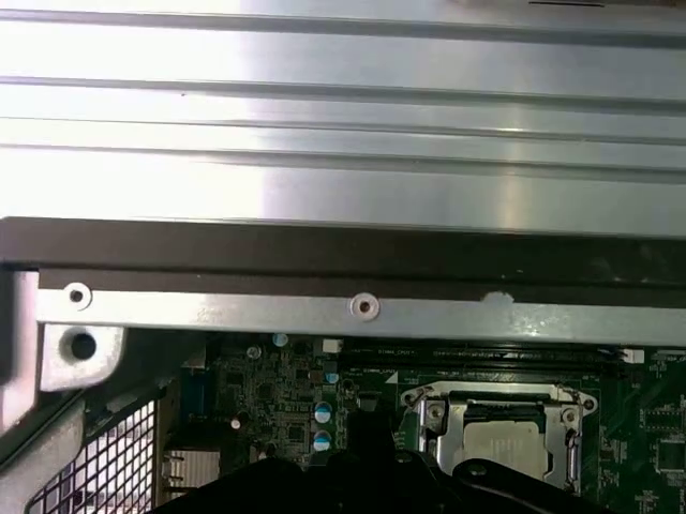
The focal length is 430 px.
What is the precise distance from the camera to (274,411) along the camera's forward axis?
0.730ft

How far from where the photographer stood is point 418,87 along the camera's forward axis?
0.242 metres

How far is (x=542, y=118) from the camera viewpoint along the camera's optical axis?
0.246m

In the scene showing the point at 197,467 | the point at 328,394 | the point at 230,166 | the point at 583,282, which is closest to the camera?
the point at 583,282

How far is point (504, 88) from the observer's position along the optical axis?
24.2 centimetres

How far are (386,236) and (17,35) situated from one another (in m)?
0.287

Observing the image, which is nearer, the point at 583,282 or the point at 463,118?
the point at 583,282

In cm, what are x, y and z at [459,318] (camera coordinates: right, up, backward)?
(2.0, -1.0, -7.4)

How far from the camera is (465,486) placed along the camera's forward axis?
10.4 centimetres

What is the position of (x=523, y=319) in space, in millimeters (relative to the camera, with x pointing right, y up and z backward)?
(32, -10, -74)

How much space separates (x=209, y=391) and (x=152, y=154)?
136 mm

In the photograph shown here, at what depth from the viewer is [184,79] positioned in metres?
0.242

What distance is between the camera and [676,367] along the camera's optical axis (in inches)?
8.78

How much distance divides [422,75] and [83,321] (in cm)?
22.4

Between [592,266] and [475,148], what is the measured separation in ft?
0.630

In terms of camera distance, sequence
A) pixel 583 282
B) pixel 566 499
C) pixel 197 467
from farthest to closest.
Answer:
pixel 197 467 → pixel 566 499 → pixel 583 282

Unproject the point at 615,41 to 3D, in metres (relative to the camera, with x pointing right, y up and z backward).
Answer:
(0.160, 0.130, -0.246)

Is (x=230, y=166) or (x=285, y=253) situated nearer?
(x=285, y=253)

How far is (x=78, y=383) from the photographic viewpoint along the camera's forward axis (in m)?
0.075

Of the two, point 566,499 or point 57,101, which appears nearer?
point 566,499

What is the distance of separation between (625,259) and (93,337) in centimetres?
9.5

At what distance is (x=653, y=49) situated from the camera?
0.246m

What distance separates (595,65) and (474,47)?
0.236 ft
